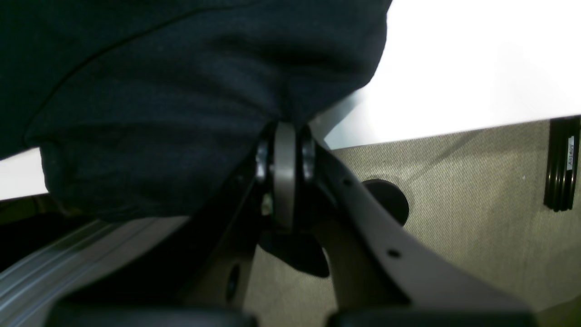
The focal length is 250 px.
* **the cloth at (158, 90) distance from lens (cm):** 14.8
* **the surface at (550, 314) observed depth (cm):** 91.2
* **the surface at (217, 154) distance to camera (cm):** 15.0
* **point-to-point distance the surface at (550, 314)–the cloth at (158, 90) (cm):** 143.9
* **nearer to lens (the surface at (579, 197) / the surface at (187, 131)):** surface at (187, 131)
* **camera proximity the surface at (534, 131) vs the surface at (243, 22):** surface at (243, 22)
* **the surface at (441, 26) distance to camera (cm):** 15.0
